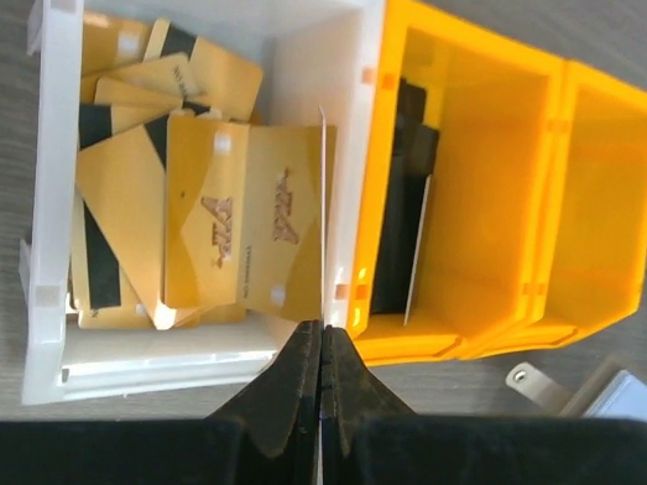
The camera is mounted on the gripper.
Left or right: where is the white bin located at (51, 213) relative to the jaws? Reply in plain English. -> To bring the tool in line with the white bin located at (51, 213), nudge it left.
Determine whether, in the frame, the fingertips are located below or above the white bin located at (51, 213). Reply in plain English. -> In the frame, the fingertips are below the white bin located at (51, 213).
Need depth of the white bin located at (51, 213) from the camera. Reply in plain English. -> Measured from the camera, the white bin located at (51, 213) is 0.164 m away.
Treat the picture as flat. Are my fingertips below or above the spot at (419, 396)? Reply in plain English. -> The fingertips appear above the spot at (419, 396) in the picture.
